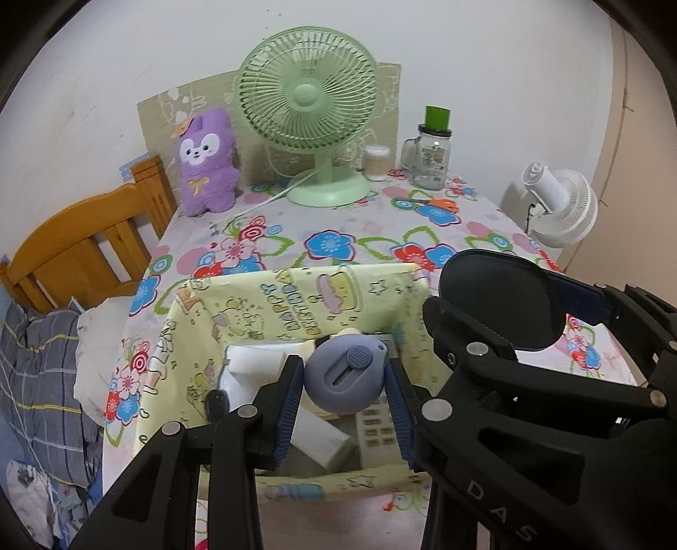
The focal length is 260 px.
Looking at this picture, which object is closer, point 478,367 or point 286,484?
point 478,367

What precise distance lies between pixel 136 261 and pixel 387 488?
30.30 inches

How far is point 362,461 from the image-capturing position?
0.160 meters

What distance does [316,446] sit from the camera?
0.484 ft

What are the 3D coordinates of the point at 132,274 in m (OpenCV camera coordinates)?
(-0.609, -0.062, 0.579)

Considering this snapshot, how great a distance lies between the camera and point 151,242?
56.1 cm

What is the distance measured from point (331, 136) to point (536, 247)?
41.7 centimetres

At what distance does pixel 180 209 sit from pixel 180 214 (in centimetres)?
2.6

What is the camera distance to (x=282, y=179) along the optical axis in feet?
1.837

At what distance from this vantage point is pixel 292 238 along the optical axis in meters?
0.391

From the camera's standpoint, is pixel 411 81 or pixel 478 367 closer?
pixel 478 367

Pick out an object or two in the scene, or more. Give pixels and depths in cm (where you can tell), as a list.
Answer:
- purple plush toy [204,160]: 39.9 cm
- small clear tub [376,163]
- pale yellow fabric box [296,297]: 20.7 cm
- glass jar [432,156]
- green desk fan [306,114]: 30.1 cm

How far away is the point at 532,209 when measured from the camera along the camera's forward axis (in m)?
0.610

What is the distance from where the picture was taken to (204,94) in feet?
1.199

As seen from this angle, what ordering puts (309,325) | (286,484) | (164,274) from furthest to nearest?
(164,274) → (309,325) → (286,484)

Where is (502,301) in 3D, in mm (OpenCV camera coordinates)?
(79, 3, 110)

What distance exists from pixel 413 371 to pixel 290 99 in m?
0.363

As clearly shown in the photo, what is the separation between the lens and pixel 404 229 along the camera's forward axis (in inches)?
15.98
